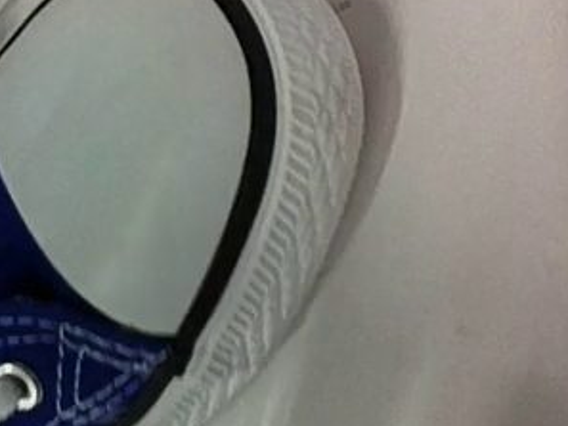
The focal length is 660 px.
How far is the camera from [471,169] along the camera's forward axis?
0.111m

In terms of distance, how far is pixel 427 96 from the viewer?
0.379 feet

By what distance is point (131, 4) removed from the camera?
97 millimetres

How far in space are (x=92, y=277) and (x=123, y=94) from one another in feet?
0.093

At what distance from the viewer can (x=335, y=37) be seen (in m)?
0.107

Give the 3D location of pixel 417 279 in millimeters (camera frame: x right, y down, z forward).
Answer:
(24, 11, 114)

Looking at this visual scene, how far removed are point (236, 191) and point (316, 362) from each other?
0.147 ft

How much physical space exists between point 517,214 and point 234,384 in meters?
0.057

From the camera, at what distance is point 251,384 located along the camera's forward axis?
128mm

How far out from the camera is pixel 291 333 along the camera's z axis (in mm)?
125

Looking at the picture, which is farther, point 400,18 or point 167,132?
point 400,18

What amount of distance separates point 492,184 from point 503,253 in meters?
0.012

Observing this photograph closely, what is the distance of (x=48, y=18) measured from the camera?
0.106m

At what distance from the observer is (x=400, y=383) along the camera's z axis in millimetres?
114

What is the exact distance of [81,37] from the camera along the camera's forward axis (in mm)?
101

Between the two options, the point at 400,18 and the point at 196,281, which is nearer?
the point at 196,281

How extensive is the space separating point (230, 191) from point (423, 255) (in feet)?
0.131

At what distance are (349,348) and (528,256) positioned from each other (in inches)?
1.45

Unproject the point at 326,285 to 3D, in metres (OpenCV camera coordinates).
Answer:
(0.008, 0.013, 0.122)

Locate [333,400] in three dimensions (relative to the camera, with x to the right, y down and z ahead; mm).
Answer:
(10, 35, 120)
